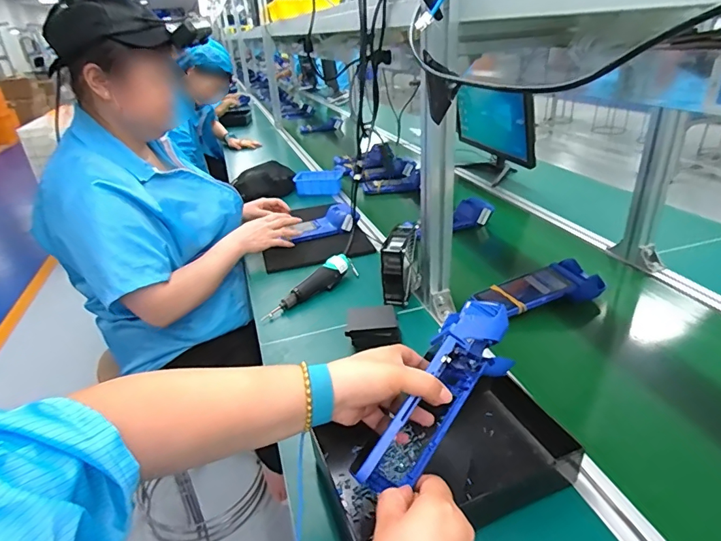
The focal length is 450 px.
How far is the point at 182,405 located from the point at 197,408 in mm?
12

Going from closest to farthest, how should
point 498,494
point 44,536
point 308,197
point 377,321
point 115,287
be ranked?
1. point 44,536
2. point 498,494
3. point 377,321
4. point 115,287
5. point 308,197

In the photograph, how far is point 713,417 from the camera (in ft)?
2.354

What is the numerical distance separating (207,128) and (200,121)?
90mm

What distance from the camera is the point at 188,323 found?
3.150 ft

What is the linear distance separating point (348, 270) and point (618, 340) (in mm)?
569

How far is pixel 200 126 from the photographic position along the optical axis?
2055 millimetres

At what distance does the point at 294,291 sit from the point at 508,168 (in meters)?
0.933

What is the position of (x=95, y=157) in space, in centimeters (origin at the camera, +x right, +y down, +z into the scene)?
(-47.4, -20.2, 81.1)

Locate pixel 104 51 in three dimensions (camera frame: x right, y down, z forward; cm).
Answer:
(-43.6, -37.3, 77.5)

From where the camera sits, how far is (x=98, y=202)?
2.548 ft

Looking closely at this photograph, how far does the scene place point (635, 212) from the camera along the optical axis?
0.891 m

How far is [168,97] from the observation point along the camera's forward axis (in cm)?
87.9

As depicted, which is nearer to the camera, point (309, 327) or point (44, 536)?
point (44, 536)

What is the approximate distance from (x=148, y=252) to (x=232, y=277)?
0.225 meters

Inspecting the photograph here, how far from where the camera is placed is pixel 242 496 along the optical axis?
1250mm

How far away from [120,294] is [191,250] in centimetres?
18.2

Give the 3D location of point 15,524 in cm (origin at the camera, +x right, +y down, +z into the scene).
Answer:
(-20.5, 15.1, 26.9)

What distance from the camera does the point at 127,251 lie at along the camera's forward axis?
30.76 inches

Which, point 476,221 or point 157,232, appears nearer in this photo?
point 157,232

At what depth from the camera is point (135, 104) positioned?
0.847 meters

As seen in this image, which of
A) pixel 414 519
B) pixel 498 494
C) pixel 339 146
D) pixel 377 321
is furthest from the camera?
pixel 339 146

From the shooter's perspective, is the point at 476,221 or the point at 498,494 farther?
the point at 476,221
